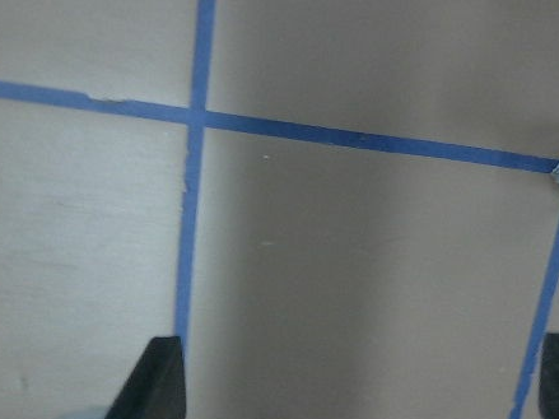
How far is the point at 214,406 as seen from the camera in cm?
41.4

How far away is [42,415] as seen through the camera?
41.8 centimetres

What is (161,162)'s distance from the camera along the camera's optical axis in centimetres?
36.4

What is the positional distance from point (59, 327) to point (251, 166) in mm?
166

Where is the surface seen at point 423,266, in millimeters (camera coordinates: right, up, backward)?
(93, -37, -382)

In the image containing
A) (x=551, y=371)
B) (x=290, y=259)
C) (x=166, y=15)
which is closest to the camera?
(x=551, y=371)

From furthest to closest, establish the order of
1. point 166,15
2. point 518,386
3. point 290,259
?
point 518,386 → point 290,259 → point 166,15

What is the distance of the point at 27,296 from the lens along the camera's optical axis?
392mm

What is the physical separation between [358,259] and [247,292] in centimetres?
7.5

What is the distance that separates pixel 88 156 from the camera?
0.364 metres

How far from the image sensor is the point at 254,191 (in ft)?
1.211

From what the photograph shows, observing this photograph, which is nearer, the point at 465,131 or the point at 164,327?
the point at 465,131

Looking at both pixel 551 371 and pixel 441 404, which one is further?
pixel 441 404

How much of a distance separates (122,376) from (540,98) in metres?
0.322

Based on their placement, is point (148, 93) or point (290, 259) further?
point (290, 259)

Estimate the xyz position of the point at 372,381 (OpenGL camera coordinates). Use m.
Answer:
(0.064, -0.118, -0.407)

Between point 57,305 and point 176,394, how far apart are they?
0.281 metres

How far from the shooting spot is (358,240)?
37.7 cm

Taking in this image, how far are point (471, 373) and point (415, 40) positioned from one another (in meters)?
0.228

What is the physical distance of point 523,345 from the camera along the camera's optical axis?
0.398m

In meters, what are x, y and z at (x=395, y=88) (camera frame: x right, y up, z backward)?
(0.069, 0.072, -0.349)

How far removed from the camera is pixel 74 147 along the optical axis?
363mm
